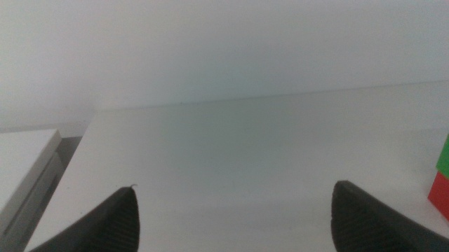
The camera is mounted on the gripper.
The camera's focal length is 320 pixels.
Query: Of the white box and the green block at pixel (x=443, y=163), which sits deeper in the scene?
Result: the white box
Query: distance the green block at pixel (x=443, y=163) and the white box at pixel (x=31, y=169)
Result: 55.1 cm
